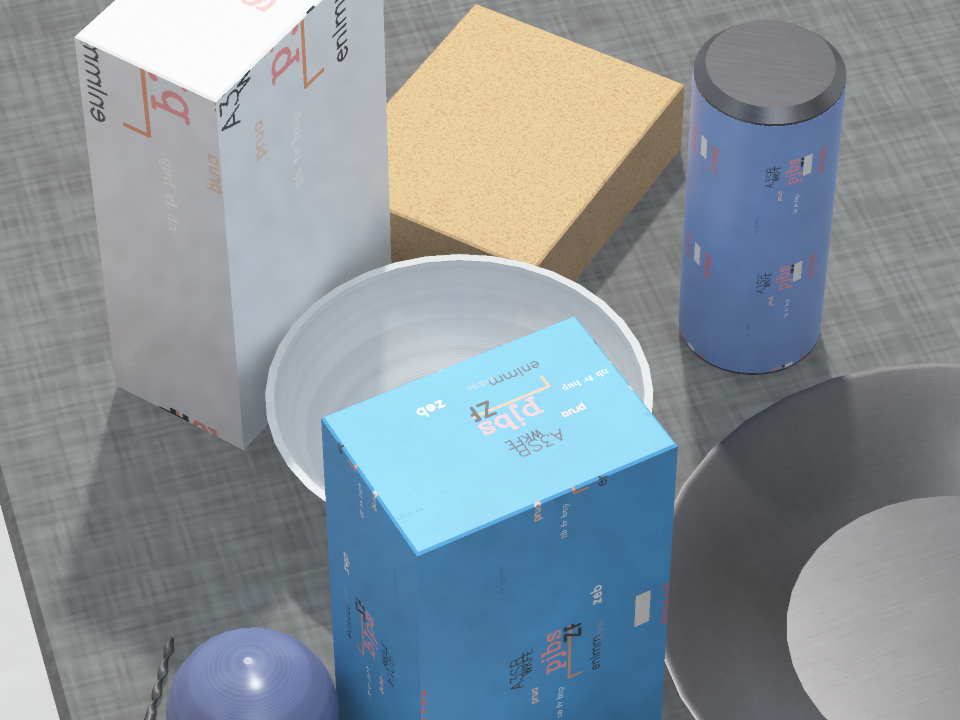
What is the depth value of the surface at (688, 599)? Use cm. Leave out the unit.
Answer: 114.9
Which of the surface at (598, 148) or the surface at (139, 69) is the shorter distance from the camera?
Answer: surface at (139, 69)
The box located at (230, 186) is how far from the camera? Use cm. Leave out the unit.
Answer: 112.7
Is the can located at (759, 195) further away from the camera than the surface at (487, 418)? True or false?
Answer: true
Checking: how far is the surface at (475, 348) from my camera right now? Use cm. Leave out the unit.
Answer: 123.8
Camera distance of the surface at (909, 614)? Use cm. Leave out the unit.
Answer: 116.3
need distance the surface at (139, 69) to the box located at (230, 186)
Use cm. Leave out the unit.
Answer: 5.1
